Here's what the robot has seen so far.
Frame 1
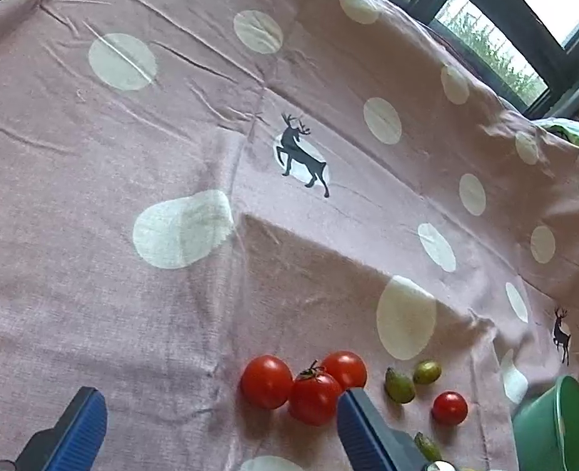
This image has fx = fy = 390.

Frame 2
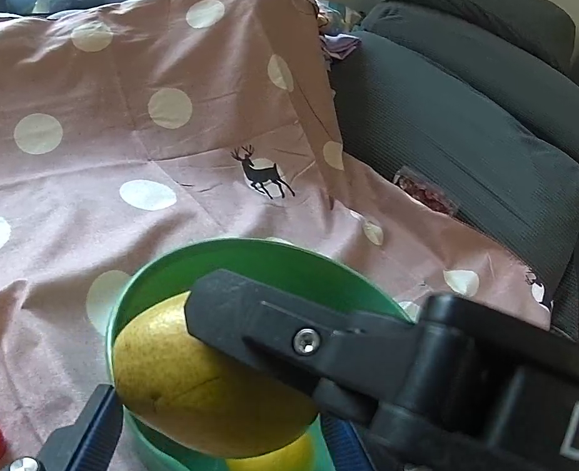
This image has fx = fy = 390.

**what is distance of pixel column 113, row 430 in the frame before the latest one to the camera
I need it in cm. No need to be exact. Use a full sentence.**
The distance from the camera to pixel column 113, row 430 in the frame before the latest one is 13 cm.

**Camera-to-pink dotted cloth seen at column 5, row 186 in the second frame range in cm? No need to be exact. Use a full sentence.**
Relative to the camera, the pink dotted cloth seen at column 5, row 186 in the second frame sits at a depth of 33 cm.

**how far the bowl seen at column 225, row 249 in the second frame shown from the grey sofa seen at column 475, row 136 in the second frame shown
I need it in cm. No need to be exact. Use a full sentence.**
The distance separating the bowl seen at column 225, row 249 in the second frame shown and the grey sofa seen at column 475, row 136 in the second frame shown is roughly 60 cm.

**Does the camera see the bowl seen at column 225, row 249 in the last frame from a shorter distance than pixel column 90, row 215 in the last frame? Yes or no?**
yes

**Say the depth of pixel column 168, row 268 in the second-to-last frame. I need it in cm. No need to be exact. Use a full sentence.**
Looking through the camera, pixel column 168, row 268 in the second-to-last frame is about 20 cm away.

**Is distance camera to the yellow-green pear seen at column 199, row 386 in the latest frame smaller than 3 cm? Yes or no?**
no

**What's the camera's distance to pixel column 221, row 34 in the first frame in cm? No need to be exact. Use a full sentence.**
Pixel column 221, row 34 in the first frame is at a depth of 38 cm.

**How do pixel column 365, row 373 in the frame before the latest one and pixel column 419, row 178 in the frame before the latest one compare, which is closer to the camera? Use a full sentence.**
Out of pixel column 365, row 373 in the frame before the latest one and pixel column 419, row 178 in the frame before the latest one, closest to the camera is pixel column 365, row 373 in the frame before the latest one.

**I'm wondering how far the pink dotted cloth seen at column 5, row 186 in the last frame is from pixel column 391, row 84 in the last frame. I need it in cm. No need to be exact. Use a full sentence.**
As the crow flies, pixel column 391, row 84 in the last frame to the pink dotted cloth seen at column 5, row 186 in the last frame is 70 cm.

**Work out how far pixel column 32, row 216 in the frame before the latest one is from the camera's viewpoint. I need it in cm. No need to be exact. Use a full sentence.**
The estimated depth of pixel column 32, row 216 in the frame before the latest one from the camera is 18 cm.

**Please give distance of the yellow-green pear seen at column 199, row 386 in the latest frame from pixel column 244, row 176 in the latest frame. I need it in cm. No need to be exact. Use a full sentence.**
The segment joining the yellow-green pear seen at column 199, row 386 in the latest frame and pixel column 244, row 176 in the latest frame has a length of 47 cm.

